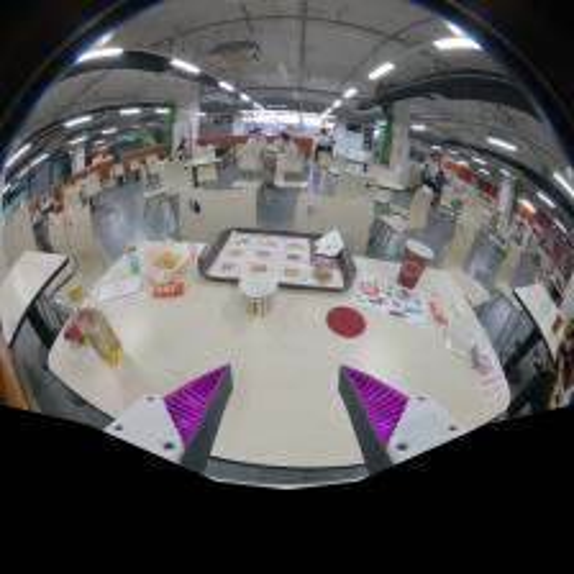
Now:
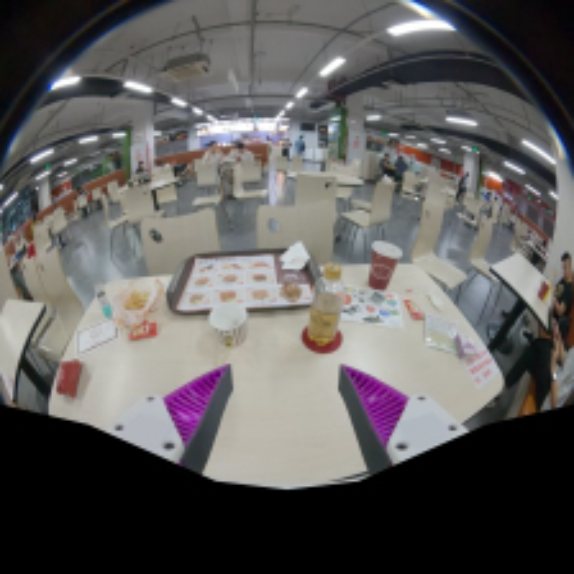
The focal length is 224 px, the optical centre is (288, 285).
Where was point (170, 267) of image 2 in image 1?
[204, 238]
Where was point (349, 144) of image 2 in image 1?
[393, 151]
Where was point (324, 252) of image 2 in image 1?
[357, 247]
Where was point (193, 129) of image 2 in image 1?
[239, 114]
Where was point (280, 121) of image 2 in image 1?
[326, 118]
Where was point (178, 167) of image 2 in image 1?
[220, 150]
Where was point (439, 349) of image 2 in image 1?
[456, 355]
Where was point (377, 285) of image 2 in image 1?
[406, 283]
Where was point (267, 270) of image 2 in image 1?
[301, 251]
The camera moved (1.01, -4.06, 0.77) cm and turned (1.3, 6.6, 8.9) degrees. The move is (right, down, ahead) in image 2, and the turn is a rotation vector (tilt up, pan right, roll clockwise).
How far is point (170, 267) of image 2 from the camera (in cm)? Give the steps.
Match in image 1: (204, 238)
Lens distortion: too large to triangulate
Depth ~ 88.3 cm
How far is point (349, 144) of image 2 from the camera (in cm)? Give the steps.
Match in image 1: (393, 151)
Lens distortion: too large to triangulate
Depth ~ 560.6 cm
